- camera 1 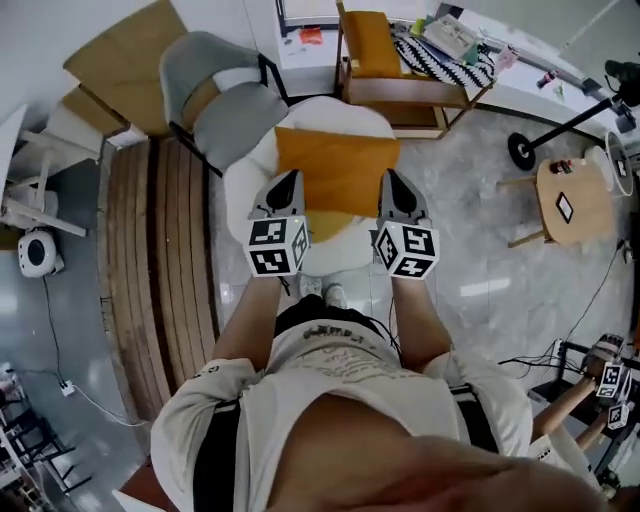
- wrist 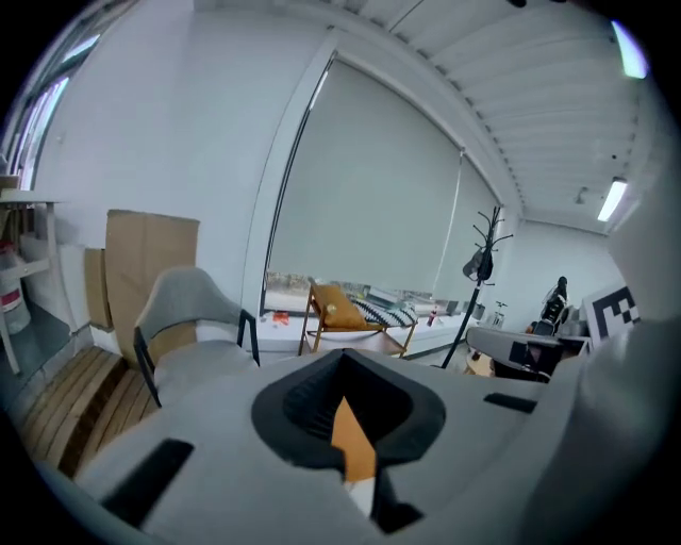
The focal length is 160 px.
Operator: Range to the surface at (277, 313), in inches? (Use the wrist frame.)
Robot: 45.3 inches
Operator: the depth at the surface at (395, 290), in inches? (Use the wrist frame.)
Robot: 58.0 inches
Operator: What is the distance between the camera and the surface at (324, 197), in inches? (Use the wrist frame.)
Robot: 39.7 inches
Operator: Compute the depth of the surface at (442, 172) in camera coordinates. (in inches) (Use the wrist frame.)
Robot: 53.7 inches
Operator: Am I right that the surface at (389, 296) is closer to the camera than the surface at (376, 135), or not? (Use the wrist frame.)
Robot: Yep
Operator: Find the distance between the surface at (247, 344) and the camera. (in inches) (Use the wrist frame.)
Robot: 31.5 inches
